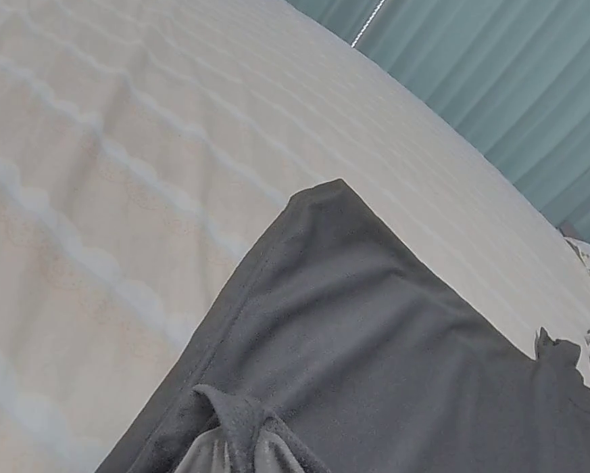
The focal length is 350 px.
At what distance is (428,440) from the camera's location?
0.196m

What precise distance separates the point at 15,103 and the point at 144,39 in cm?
21.7

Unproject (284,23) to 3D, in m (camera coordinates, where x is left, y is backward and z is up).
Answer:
(0.012, -0.833, 0.548)

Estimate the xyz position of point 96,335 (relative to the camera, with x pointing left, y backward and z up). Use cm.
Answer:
(9.0, -14.1, -4.6)

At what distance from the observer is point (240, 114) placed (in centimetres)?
34.8

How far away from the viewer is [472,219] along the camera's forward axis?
57.5 cm

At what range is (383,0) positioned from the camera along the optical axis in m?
1.369

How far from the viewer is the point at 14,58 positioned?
21.8 cm

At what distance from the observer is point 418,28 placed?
1390 millimetres

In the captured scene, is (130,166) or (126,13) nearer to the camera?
(130,166)

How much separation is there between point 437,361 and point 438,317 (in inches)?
1.66

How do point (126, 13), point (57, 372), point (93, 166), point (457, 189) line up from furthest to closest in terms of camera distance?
point (457, 189) > point (126, 13) > point (93, 166) > point (57, 372)

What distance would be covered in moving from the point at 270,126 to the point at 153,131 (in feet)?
0.479

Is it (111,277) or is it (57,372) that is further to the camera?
(111,277)

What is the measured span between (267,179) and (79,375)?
0.215 m

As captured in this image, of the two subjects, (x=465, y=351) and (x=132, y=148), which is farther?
(x=465, y=351)

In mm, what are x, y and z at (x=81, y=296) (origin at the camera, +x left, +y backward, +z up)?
(102, -148, -28)

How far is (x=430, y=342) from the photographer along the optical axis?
0.262 metres

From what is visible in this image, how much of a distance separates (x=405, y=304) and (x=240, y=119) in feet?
0.761

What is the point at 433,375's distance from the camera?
0.240 metres

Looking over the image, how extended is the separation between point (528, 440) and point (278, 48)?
26.68 inches

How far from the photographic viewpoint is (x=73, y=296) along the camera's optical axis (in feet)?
0.475

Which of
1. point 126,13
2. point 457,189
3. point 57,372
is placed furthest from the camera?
point 457,189
